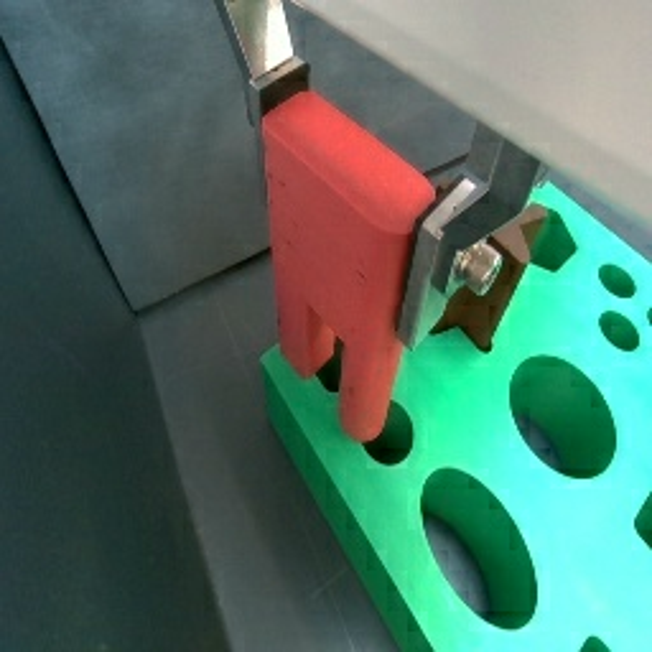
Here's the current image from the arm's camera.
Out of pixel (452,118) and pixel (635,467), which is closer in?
Pixel (635,467)
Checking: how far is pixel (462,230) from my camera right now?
Approx. 9.9 cm
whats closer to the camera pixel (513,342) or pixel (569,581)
Pixel (569,581)
